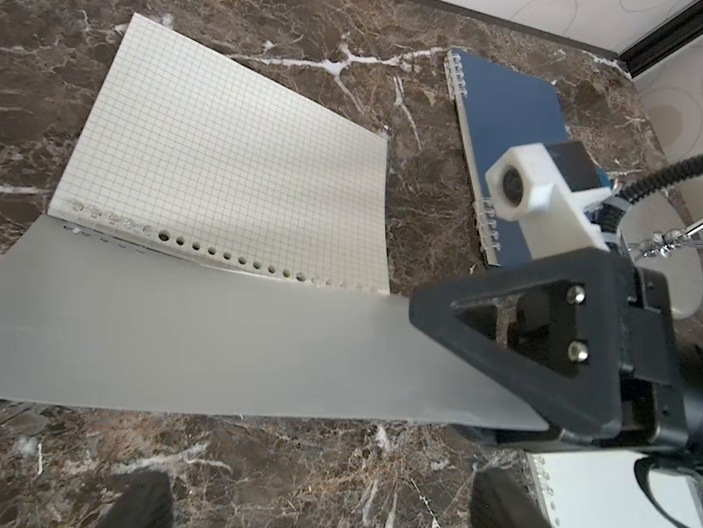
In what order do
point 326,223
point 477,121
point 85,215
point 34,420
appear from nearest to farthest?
point 34,420
point 85,215
point 326,223
point 477,121

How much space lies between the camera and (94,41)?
30.0cm

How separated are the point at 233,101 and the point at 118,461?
22.0 centimetres

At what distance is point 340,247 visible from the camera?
356mm

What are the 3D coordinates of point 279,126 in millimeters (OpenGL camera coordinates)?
(-53, 95, -358)

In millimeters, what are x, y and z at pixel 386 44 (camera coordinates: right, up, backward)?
(31, 191, -450)

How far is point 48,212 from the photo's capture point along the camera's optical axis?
0.260 metres

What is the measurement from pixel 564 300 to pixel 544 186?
0.236ft

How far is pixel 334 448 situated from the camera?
1.027 feet

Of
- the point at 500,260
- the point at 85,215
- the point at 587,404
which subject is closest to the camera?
the point at 587,404

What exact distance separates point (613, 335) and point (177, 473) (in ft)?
0.693

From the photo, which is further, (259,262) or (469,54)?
(469,54)

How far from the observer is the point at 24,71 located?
0.892 ft

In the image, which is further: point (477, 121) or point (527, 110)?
point (527, 110)

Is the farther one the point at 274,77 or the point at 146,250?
the point at 274,77

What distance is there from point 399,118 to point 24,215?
11.51 inches

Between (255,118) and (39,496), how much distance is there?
0.241 m

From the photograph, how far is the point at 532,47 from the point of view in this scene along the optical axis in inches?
23.00

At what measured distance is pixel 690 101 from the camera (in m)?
0.713

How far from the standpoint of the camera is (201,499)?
266mm

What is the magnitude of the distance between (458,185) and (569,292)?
0.246 metres

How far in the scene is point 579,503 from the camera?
400 mm

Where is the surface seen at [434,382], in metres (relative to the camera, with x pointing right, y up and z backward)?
(0.032, -0.043, -0.207)
